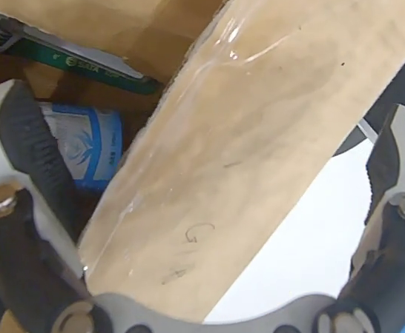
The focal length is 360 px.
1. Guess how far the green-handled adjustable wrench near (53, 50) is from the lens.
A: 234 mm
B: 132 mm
A
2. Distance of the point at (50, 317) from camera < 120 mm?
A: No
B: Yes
B
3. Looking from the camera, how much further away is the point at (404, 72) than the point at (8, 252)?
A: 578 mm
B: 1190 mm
A
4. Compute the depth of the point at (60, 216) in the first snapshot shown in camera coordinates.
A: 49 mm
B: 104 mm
B
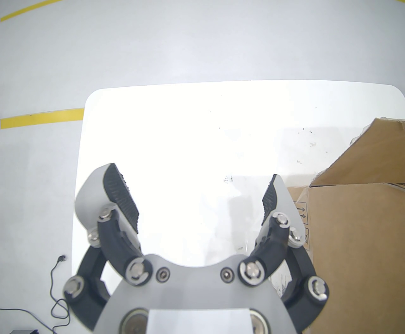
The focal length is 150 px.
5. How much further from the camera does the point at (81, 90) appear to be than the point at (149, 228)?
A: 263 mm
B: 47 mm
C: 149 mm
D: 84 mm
C
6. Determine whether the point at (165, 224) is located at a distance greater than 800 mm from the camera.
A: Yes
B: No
B
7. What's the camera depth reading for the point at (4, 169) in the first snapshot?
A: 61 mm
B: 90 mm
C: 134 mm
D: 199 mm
B
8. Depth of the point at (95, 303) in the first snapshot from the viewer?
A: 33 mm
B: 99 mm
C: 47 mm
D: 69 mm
D
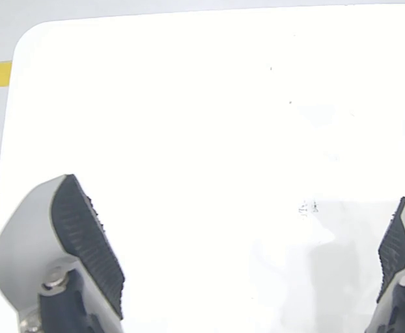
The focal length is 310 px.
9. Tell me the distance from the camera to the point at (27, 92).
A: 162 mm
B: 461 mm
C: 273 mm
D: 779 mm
B
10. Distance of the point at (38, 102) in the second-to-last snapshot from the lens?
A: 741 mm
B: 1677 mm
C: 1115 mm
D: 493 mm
D
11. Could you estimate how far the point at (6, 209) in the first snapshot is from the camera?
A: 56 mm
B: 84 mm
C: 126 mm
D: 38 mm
B
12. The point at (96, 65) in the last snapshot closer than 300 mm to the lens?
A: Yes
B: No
B
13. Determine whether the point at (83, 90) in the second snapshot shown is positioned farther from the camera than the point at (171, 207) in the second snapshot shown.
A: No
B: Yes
B
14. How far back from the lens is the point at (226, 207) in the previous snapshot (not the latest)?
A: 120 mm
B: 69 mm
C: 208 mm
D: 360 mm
D
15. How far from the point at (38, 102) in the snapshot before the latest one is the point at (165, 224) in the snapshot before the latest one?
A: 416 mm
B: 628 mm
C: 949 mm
B
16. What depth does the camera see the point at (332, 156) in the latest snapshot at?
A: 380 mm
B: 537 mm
A
